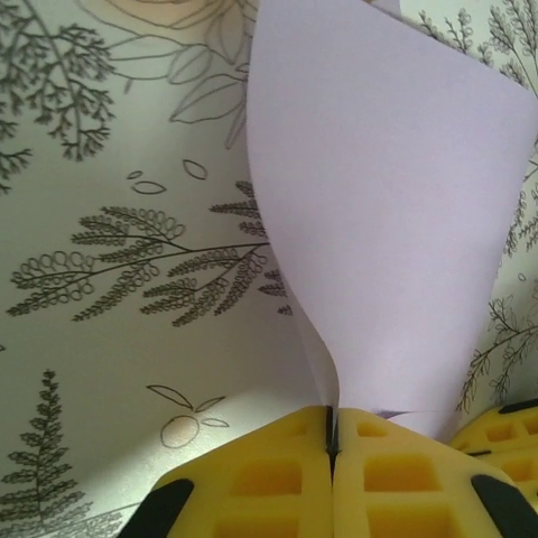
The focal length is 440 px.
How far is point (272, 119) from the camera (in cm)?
10.1
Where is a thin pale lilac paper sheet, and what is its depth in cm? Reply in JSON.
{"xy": [390, 145], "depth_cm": 11.8}
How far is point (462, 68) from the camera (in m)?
0.129
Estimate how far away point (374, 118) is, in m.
0.114
